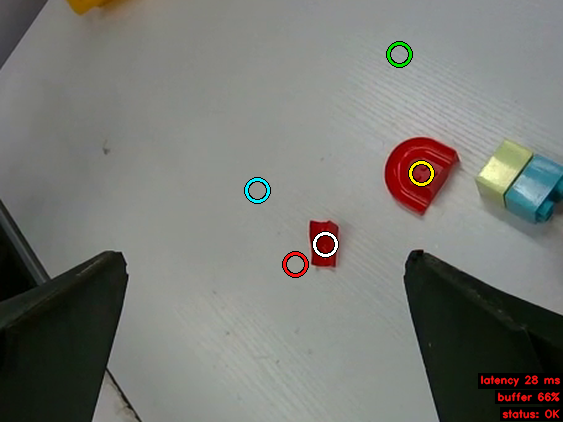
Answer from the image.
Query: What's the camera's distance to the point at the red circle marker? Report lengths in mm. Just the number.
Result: 377
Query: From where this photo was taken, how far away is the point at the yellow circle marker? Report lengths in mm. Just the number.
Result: 333
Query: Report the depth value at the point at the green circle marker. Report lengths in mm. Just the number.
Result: 382
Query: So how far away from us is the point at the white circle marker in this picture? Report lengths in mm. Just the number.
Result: 359
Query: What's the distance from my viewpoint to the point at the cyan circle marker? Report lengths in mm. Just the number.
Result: 410
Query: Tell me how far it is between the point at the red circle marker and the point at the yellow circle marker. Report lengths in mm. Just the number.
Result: 116
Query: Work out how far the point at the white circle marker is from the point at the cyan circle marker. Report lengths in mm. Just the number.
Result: 84
